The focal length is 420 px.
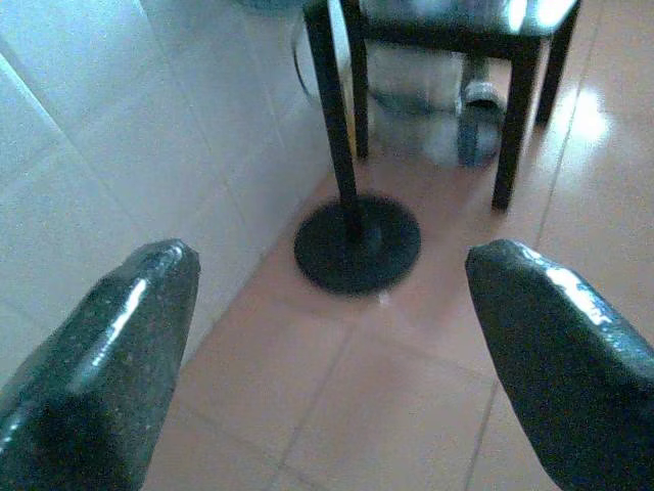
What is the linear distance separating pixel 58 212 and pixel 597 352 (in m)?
0.59

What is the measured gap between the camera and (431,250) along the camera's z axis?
881 mm

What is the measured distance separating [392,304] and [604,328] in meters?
0.78

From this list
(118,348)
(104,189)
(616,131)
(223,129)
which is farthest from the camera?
(616,131)

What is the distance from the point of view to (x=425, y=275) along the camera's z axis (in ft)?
2.79

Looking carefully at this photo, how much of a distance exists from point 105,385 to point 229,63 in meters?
0.70

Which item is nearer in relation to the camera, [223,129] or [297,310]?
[223,129]

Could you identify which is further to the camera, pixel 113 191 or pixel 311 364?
pixel 311 364

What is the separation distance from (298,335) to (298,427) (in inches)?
6.72

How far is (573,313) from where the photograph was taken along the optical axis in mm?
66

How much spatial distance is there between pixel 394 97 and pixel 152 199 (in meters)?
0.55

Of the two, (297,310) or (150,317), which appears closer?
(150,317)

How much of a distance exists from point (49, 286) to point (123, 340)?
57.6 centimetres

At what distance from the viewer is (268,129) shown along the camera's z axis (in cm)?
82.1

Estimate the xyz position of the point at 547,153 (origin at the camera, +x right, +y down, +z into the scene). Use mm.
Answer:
(536, -207, 1003)

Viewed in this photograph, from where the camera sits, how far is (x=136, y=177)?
0.59 meters

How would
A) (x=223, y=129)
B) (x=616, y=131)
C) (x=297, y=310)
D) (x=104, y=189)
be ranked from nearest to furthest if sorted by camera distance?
(x=104, y=189) → (x=223, y=129) → (x=297, y=310) → (x=616, y=131)

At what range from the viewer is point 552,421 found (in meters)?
0.07

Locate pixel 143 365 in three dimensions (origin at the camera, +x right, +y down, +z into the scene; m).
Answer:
(-0.031, 0.021, 0.070)

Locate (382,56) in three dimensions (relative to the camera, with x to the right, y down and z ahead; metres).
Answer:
(0.117, -0.380, 0.863)

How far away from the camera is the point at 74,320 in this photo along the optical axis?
64mm

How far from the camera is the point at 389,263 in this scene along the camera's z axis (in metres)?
0.85

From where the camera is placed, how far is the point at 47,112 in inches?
18.59
